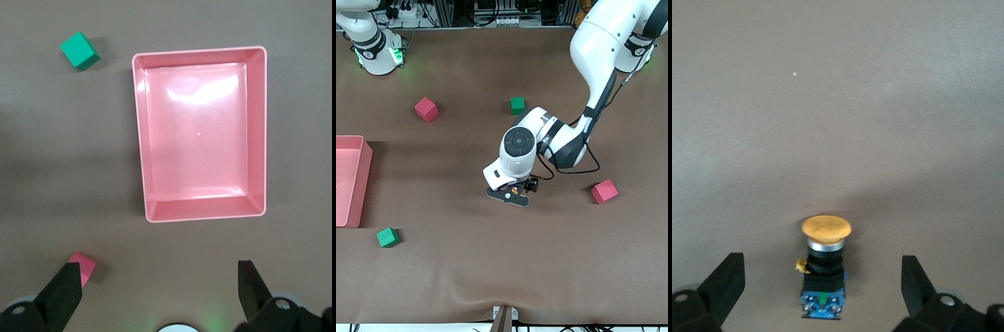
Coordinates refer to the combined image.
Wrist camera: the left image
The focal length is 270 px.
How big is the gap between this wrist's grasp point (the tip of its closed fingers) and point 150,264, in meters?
0.54

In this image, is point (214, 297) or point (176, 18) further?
point (214, 297)

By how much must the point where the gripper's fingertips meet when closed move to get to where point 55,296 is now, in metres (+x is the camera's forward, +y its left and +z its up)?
(-0.043, 0.045, 0.002)

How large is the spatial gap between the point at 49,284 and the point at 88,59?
49.9 cm

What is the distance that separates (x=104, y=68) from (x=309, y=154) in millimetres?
494

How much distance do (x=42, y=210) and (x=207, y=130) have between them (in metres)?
0.43

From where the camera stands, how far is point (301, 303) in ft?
2.23

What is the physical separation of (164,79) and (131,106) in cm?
9.1

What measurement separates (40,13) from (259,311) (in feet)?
2.15

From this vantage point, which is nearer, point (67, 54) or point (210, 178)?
point (67, 54)

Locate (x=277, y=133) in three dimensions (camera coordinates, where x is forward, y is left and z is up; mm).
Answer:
(590, -250, 74)

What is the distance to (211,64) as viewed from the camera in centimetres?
56.4

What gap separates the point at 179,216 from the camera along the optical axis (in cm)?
55.4

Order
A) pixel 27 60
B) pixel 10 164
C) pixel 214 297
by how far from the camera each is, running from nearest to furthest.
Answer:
pixel 27 60 → pixel 10 164 → pixel 214 297

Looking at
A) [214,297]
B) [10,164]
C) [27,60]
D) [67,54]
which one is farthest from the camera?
[214,297]

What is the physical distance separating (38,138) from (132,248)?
1.112 ft

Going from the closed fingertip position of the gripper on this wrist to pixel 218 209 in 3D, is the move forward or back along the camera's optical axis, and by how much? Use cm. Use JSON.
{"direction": "forward", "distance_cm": 40.7}

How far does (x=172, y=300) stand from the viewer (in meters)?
0.69

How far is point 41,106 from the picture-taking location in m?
0.60

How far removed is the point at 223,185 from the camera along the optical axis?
62.1 cm

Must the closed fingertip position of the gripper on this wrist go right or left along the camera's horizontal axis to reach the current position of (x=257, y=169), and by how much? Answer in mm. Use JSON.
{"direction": "right", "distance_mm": 194}

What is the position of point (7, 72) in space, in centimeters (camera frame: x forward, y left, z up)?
(58.5, 33.8, 20.1)

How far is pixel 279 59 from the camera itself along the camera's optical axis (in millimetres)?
558

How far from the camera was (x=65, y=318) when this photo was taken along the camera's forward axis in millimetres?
130

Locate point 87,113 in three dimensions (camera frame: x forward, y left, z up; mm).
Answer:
(597, 171, 117)

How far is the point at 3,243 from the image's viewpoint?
0.67 meters

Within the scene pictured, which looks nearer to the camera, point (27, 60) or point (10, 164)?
point (27, 60)
